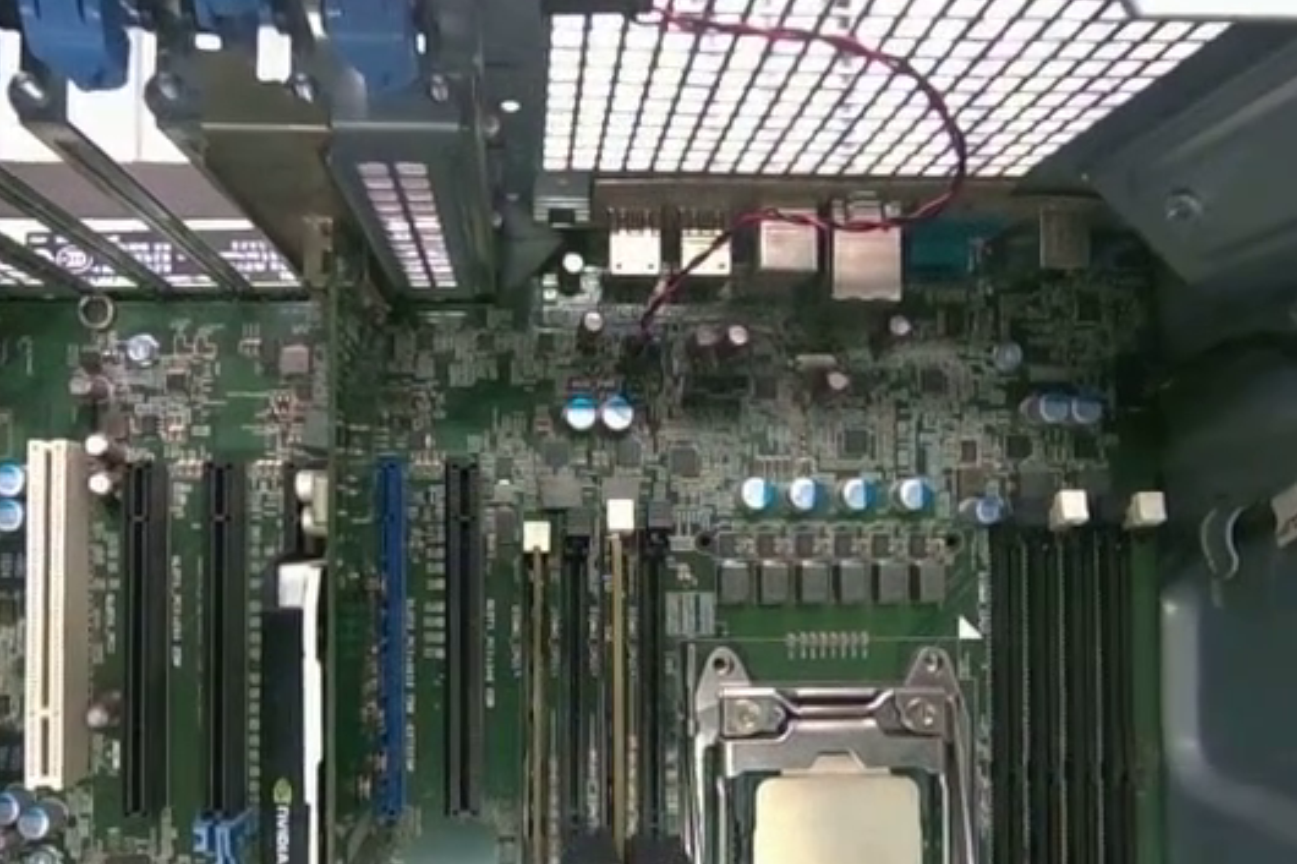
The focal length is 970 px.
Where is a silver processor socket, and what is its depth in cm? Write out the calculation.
Position in the image: (835, 848)
Edges: (693, 808), (970, 808)
Size in the image = 970 - 693 = 277 px
True size ≈ 7.2 cm
Distance = focal length × true size / size in the image = 970 × 7.2 / 277 = 25.2 cm
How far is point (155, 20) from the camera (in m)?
0.141
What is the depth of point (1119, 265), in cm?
26.2
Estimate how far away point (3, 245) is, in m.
0.208
